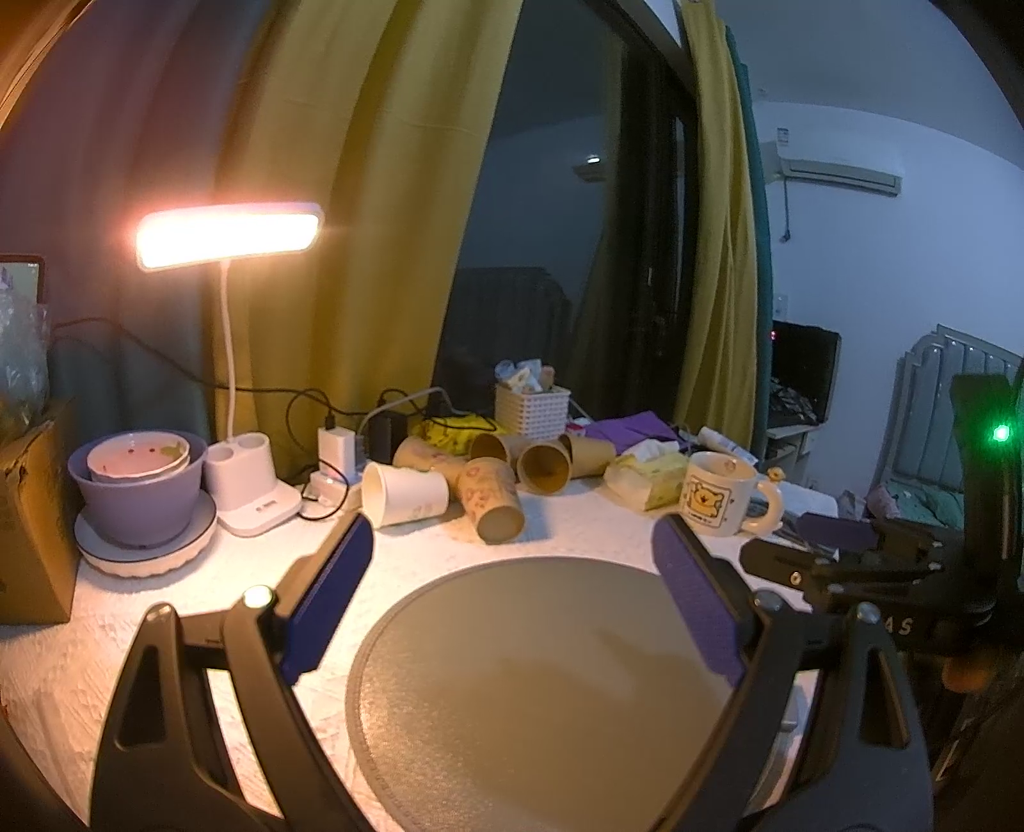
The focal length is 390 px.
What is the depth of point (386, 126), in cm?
38.0
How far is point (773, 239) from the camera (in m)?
1.715
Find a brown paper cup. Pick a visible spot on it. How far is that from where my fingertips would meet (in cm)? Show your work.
Where the fingertips would meet: at (508, 516), depth ≈ 13.1 cm
Brown paper cup: at (488, 495), depth ≈ 40.5 cm
Forward = object depth − fingertip depth = 40.5 − 13.1 = 27.4 cm
Right of the fingertips ≈ -2.1 cm
Down from the fingertips ≈ 5.1 cm
Distance = √(forward² + right² + down²) = √(27.4² + (-2.1)² + 5.1²) = 27.9 cm
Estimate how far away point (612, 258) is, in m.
1.243
